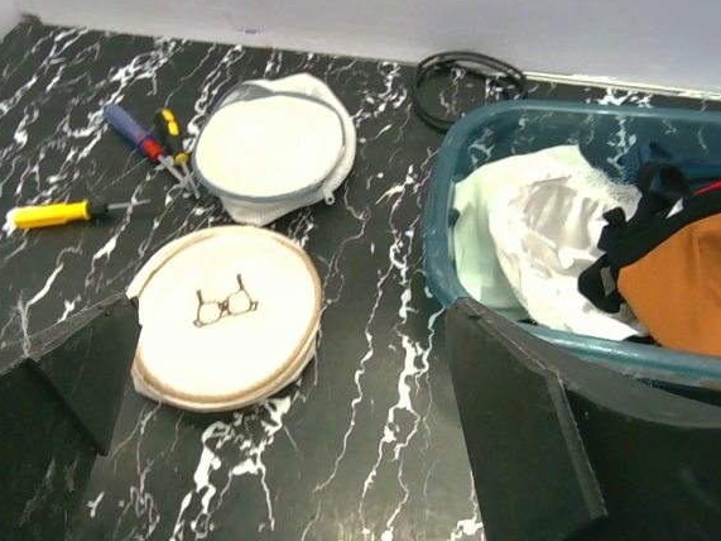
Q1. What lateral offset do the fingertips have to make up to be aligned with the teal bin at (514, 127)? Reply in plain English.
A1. 19.4cm to the right or so.

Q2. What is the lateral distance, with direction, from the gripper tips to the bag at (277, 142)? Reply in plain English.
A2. 2.9cm to the left to line up with the bag at (277, 142).

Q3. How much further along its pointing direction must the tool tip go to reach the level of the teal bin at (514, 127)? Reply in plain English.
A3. About 31.9cm.

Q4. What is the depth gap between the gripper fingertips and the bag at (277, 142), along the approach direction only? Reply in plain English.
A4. Close to 36.5cm.

